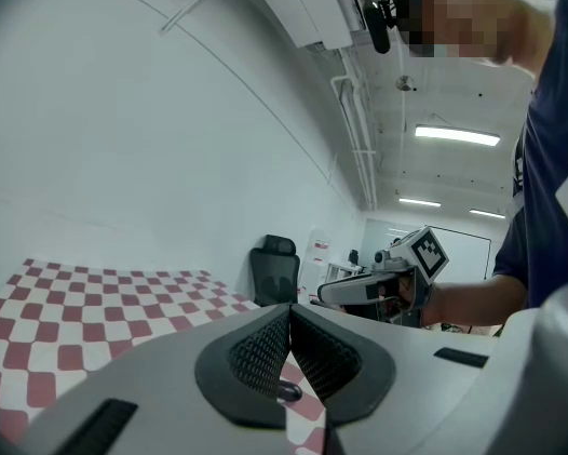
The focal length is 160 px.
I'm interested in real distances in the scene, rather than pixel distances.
[INFO] distance pixel 394,112 to pixel 366,217: 267 cm
[INFO] pixel 366,217 depth: 404 cm
[INFO] distance from camera to pixel 278,122: 125 cm
